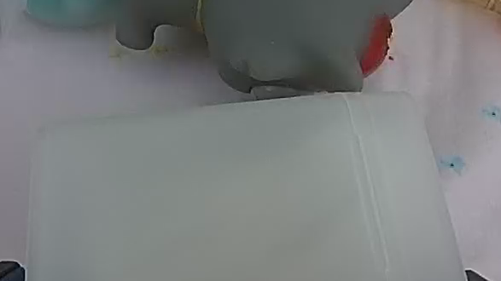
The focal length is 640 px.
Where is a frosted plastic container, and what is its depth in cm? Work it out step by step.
Location: (238, 255)
Edge pixels: (27, 277), (452, 234)
Size in pixels = √((452 − 27)² + (277 − 234)²) = 427 px
Actual size ≈ 7.8 cm
Depth = focal length × actual size / size in pixels = 640 × 7.8 / 427 = 11.7 cm
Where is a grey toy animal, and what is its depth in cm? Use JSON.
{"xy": [290, 20], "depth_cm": 15.0}
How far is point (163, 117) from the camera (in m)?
0.13
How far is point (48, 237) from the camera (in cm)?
11.3
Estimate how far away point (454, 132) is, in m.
0.18
